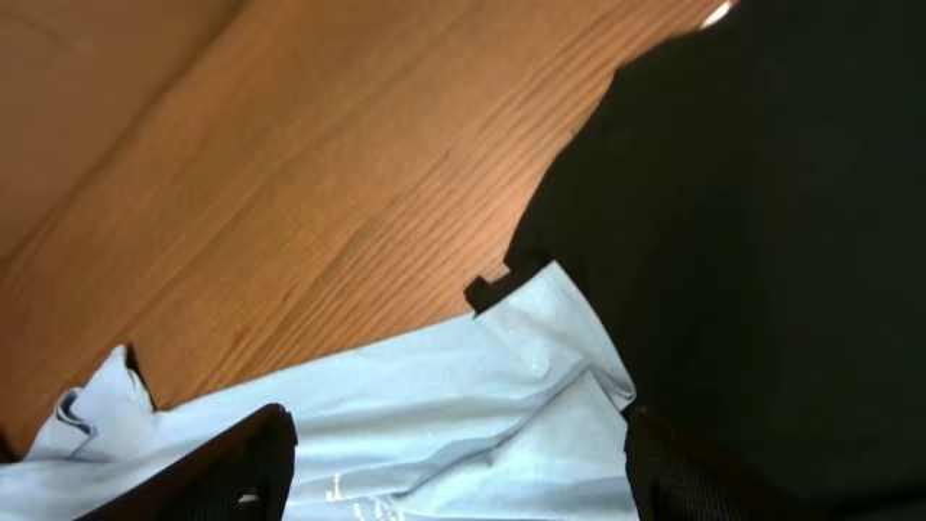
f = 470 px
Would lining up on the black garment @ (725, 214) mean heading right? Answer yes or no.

Yes.

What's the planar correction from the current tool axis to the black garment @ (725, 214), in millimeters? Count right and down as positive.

[198, 44]

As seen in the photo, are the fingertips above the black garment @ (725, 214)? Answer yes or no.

No.

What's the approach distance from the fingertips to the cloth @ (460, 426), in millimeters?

233

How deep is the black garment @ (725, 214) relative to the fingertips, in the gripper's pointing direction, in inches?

10.3

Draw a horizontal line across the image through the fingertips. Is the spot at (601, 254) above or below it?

Above.

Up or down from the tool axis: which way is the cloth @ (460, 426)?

down

